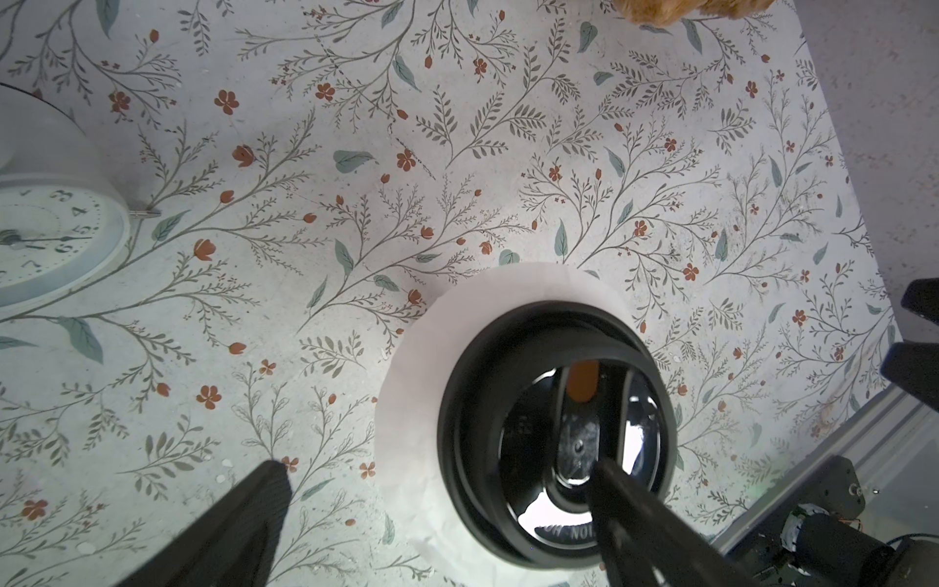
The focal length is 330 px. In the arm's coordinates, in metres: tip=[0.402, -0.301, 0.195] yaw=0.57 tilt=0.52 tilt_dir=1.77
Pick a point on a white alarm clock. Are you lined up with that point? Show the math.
White alarm clock: pixel (63, 209)
Going straight down, the gripper lands at: (437, 452)
Error right in the picture: about -0.191 m
Error up in the picture: about 0.094 m
Picture right, in the arm's axes = (cos(yaw), sin(yaw)) = (cos(0.57), sin(0.57)) = (0.842, 0.540)
Picture up, in the arm's axes = (-sin(yaw), cos(yaw)) = (-0.540, 0.842)
Move = error right * picture right + error up * picture up = -0.191 * (0.842, 0.540) + 0.094 * (-0.540, 0.842) = (-0.212, -0.024) m
New position = tip + move = (0.402, -0.301) + (-0.212, -0.024) = (0.190, -0.325) m
Length of the move = sqrt((-0.212)^2 + (-0.024)^2) = 0.213 m
Lined up (within 0.02 m)? 0.213 >= 0.02, so no
